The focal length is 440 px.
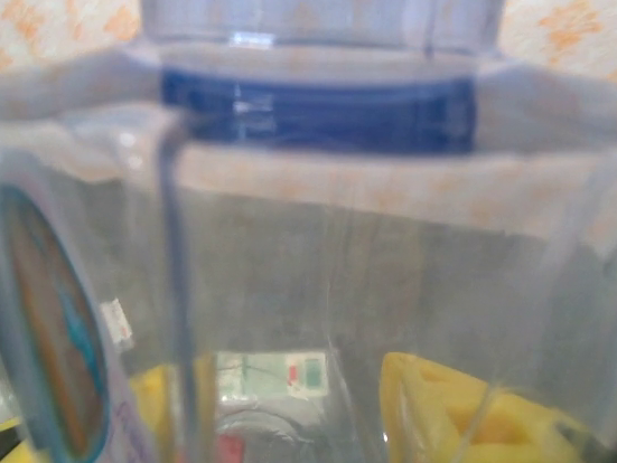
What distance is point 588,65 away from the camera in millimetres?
472

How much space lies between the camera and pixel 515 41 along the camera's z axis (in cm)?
46.9

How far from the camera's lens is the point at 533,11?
448 mm

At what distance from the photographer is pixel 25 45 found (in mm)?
561

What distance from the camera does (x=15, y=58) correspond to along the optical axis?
1.891ft

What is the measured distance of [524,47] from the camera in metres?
0.471

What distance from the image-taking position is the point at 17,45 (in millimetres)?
563

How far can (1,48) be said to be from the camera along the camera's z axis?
57.0cm

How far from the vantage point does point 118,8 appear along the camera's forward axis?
0.511 metres
